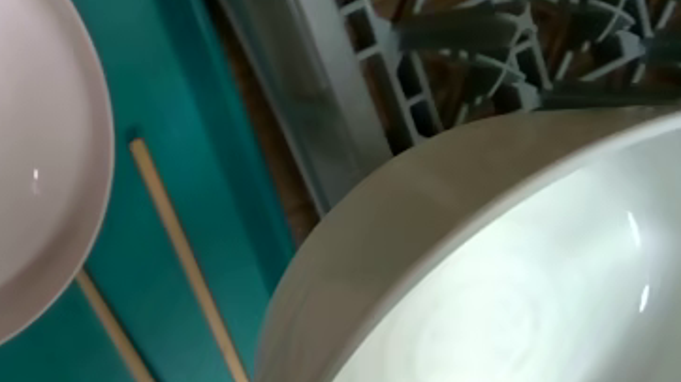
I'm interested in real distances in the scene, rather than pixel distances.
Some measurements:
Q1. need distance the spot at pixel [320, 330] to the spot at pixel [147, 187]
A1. ~185 millimeters

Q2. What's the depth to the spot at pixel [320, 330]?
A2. ~78 millimeters

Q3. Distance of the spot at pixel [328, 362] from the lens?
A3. ~69 millimeters

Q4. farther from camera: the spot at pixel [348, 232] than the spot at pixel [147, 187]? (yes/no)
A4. No

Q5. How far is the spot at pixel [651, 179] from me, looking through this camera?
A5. ~122 millimeters

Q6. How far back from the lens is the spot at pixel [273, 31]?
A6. ~197 millimeters

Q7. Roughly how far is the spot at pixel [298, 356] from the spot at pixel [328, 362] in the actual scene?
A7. ~12 millimeters

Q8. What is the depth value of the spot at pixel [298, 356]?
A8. ~80 millimeters

